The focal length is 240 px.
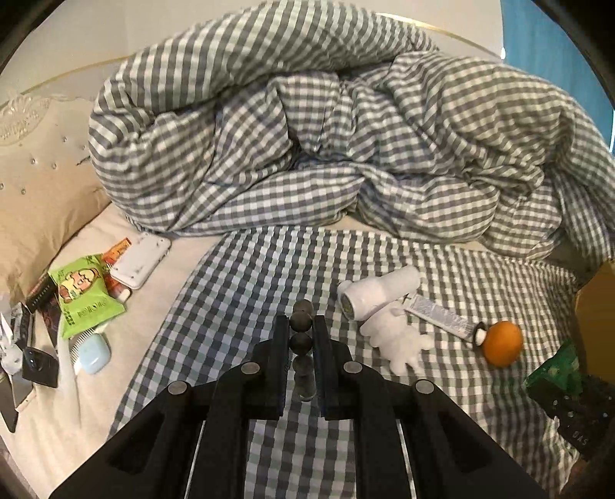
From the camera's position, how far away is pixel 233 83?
0.741ft

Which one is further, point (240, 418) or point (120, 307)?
point (120, 307)

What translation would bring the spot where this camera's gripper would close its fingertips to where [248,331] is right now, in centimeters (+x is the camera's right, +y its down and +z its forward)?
(-5.5, 4.0, 11.8)

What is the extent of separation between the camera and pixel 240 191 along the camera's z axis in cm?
33.2

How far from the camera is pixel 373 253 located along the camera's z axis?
0.328 meters

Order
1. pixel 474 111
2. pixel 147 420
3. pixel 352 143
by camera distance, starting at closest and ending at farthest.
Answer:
pixel 147 420 < pixel 474 111 < pixel 352 143

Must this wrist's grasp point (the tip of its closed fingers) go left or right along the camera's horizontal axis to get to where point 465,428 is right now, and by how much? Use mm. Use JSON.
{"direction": "right", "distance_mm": 46}

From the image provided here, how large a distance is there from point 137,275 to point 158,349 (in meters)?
0.142

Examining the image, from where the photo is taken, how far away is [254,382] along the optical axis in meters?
0.069

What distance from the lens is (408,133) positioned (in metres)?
0.278

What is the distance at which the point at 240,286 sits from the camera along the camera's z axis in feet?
0.957

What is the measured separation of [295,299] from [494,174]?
0.355m

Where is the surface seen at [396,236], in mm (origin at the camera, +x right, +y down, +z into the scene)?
(158, -43, 360)

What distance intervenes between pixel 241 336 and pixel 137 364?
0.135 meters

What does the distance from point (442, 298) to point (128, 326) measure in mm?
416

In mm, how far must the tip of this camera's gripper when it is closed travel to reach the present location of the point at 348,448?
135

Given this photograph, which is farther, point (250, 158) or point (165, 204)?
point (250, 158)

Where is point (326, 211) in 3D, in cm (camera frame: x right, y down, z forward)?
(4.1, -7.4, 33.7)

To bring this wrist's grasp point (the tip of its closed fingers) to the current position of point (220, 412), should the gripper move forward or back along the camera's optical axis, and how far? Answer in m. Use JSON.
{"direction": "back", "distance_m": 0.078}

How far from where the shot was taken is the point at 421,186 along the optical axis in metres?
0.329

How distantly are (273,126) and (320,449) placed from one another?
0.383m

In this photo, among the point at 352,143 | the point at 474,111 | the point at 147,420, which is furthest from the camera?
the point at 352,143

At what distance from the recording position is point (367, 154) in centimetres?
32.2

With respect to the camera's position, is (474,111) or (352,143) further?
(352,143)

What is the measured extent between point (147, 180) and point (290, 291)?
0.745 ft

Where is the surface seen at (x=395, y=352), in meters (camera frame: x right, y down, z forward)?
(0.093, 0.086, 0.205)

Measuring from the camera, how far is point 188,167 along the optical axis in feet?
0.892
